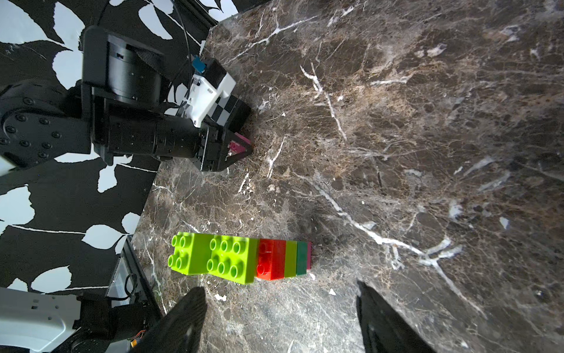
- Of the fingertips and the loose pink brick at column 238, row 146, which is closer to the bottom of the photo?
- The fingertips are nearer the bottom of the photo than the loose pink brick at column 238, row 146.
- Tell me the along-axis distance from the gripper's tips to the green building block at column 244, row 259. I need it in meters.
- 0.048 meters.
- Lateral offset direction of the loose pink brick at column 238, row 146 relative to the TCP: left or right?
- Left!
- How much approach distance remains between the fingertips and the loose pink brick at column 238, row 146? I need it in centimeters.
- 26.9 centimeters more.
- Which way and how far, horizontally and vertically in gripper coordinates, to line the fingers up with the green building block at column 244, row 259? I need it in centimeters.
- You'd move 2.8 centimeters left and 3.0 centimeters down.
